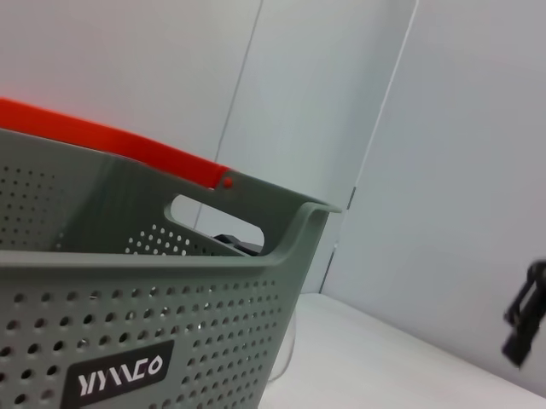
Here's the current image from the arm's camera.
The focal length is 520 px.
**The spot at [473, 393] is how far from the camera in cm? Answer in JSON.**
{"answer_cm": 68.7}

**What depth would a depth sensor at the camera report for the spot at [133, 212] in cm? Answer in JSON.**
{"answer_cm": 48.5}

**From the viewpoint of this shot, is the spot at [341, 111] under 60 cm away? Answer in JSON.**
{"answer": false}

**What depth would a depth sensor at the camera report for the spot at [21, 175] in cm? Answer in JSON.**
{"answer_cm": 43.2}

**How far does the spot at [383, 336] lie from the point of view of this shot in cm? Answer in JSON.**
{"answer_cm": 82.1}

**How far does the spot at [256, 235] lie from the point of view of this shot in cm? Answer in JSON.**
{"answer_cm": 75.7}

